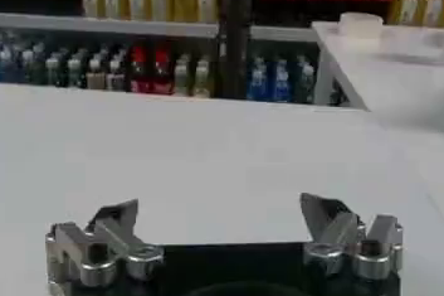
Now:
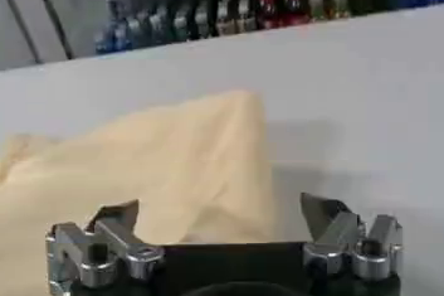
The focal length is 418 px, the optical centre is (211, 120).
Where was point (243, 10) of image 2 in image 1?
[114, 66]
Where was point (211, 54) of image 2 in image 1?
[5, 99]
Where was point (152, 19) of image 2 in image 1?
[25, 54]
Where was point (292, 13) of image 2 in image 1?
[158, 78]
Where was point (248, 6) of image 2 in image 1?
[120, 64]
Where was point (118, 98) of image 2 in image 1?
out of view
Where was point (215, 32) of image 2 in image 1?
[84, 80]
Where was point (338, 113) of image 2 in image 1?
[61, 171]
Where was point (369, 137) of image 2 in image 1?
[65, 195]
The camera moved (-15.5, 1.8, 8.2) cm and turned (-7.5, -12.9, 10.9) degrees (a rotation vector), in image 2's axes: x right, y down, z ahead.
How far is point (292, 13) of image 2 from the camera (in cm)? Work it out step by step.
In image 1: (158, 78)
Lens distortion: small
With the camera's turn undone = (158, 78) rotated by (7.5, 12.9, -10.9) degrees = (240, 24)
Disparity in x = 240 - 292 = -52 px
Pixels from centre = 240 - 211 = 29 px
Depth = (focal length * move right - pixels from centre * move ahead) / disparity = (418 * (-15.5) - 29 * 8.2) / (-52) = (-6479 - 237.8) / (-52) = -6716.8 / (-52) = 129.2 cm
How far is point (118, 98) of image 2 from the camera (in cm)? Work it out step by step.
In image 1: out of view, so can't triangulate
Estimated depth: about 47.6 cm
